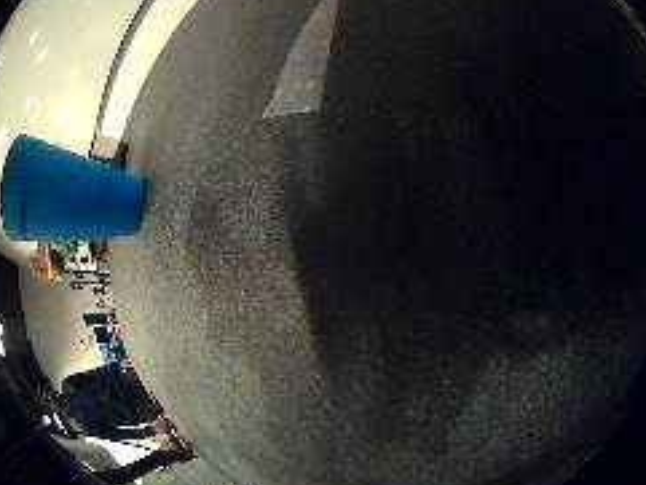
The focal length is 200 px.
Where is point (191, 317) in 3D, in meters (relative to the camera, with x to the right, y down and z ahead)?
(-0.066, 0.041, 0.093)

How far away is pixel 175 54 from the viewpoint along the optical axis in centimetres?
17.7

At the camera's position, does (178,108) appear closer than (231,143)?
No

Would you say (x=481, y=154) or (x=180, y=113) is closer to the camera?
(x=481, y=154)

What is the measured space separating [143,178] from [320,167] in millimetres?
205

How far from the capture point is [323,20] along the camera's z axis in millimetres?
41

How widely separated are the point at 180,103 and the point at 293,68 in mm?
136

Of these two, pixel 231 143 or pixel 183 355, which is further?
pixel 183 355

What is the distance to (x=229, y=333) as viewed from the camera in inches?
2.95

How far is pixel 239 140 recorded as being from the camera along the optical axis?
0.224ft

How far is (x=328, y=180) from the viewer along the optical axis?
4.8 centimetres

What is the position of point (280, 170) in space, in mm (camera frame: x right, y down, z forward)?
(-13, -21, 58)

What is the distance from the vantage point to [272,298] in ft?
0.199

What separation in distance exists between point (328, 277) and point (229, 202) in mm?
48

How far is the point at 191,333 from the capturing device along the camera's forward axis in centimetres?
9.4

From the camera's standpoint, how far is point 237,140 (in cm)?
6.9

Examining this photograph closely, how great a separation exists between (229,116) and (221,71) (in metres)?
0.048

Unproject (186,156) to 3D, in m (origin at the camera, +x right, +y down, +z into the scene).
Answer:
(-0.079, -0.046, 0.096)

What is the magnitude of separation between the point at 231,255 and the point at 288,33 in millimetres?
94

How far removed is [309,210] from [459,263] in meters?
0.036

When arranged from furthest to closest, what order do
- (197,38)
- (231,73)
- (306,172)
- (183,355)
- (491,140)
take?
(197,38) → (183,355) → (231,73) → (306,172) → (491,140)

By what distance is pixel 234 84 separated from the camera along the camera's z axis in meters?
0.074

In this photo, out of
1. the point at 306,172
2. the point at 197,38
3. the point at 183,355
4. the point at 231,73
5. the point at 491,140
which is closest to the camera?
the point at 491,140
